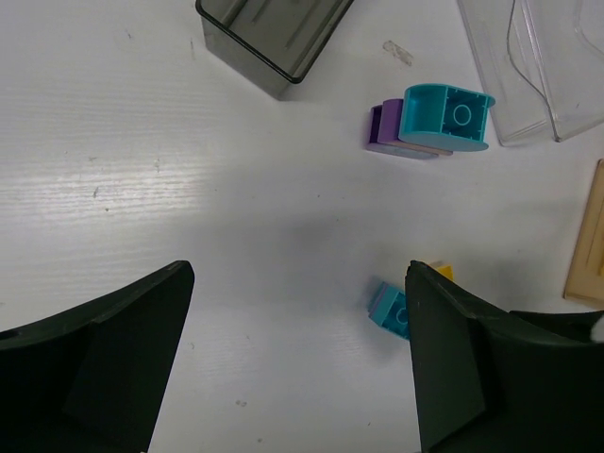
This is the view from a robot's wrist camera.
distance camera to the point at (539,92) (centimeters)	35.9
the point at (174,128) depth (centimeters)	28.8
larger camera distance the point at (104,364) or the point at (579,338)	point at (579,338)
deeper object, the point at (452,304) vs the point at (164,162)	point at (164,162)
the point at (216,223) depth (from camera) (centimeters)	30.2
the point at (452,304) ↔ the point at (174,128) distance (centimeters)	25.4
